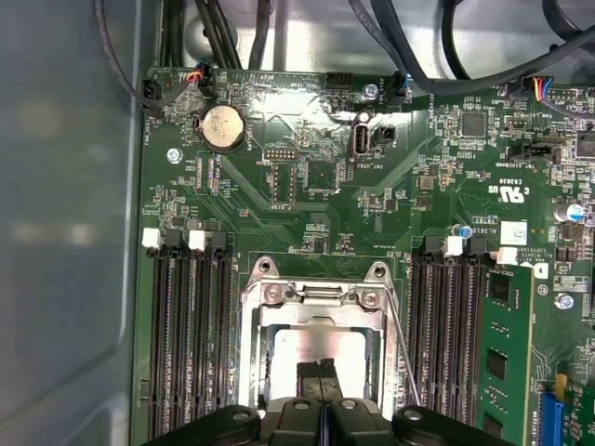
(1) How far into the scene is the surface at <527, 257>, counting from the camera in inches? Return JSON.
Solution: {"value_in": 7.1}
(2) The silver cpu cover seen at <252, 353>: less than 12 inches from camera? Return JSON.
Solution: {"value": true}
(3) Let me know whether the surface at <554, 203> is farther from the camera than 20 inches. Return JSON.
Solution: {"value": false}
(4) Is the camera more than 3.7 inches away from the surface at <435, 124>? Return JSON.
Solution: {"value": true}
